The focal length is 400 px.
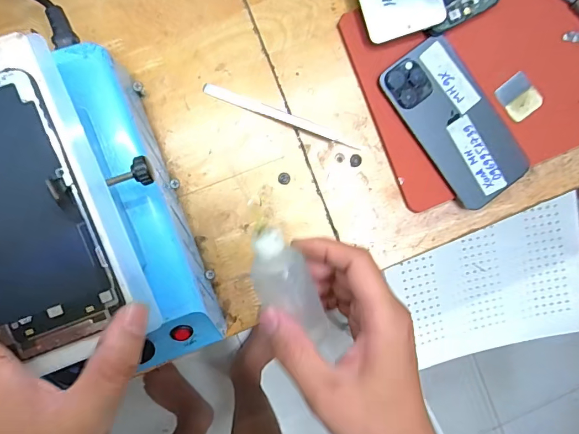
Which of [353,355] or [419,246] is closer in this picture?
[353,355]

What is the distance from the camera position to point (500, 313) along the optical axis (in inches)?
28.22

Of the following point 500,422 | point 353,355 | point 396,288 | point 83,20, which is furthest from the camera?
point 500,422

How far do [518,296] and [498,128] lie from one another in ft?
1.485

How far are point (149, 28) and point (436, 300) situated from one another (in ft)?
1.994

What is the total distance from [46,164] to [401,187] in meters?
0.293

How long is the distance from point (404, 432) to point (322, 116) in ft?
0.879

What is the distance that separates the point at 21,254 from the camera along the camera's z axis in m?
0.234

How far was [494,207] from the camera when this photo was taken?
0.401m

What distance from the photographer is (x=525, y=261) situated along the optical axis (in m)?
0.708

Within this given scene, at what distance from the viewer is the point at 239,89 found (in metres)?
0.374

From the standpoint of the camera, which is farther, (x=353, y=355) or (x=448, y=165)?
(x=448, y=165)

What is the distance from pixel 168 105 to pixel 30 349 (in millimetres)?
227

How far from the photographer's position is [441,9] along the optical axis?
356 millimetres

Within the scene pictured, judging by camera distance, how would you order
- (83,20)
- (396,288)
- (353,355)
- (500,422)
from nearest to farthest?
(353,355) → (83,20) → (396,288) → (500,422)

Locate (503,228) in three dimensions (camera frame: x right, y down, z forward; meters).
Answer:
(0.366, 0.019, 0.690)

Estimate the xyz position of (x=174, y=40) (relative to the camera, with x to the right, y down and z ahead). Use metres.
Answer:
(-0.104, -0.160, 0.364)

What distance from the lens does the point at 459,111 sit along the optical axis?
1.230ft

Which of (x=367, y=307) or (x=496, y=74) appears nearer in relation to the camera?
(x=367, y=307)

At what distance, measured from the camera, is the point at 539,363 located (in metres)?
1.082

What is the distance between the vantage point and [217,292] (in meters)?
0.379

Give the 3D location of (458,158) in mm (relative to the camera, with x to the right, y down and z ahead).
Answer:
(160, -56, 381)

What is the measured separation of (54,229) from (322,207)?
22.9cm
